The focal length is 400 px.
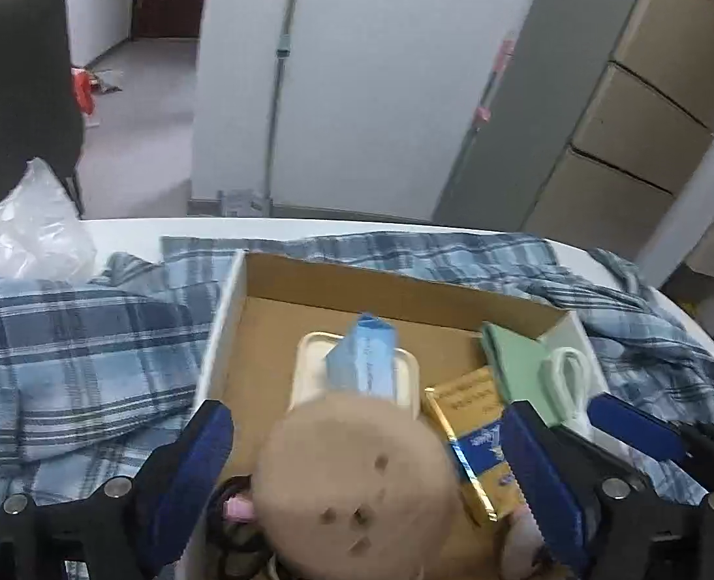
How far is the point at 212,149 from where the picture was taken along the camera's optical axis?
1210mm

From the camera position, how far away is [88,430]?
0.493 ft

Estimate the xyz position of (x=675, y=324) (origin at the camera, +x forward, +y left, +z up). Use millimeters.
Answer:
(301, -311, -32)

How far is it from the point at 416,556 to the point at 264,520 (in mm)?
56

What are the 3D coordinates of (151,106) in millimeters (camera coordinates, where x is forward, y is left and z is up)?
(1949, 1210, 1075)

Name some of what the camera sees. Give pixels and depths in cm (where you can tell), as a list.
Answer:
- round tan cushion (357, 492): 12.3 cm
- cream tray (406, 372)
- cardboard box (400, 290): 25.0 cm

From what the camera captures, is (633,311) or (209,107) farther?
(209,107)

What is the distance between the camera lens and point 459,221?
1.399 metres

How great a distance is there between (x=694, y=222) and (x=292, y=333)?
1.662 meters

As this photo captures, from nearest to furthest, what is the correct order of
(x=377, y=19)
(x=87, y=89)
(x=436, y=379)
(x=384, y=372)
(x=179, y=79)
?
(x=384, y=372) → (x=436, y=379) → (x=377, y=19) → (x=87, y=89) → (x=179, y=79)

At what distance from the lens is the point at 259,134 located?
1185 mm

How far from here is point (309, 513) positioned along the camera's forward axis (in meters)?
0.120

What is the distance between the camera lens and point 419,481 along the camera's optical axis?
12.6 centimetres

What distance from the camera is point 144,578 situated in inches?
1.88

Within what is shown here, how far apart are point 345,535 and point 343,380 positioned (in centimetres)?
7.6

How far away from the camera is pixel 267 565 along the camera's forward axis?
0.141 m

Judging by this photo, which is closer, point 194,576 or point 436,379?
point 194,576

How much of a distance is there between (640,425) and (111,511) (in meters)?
0.209
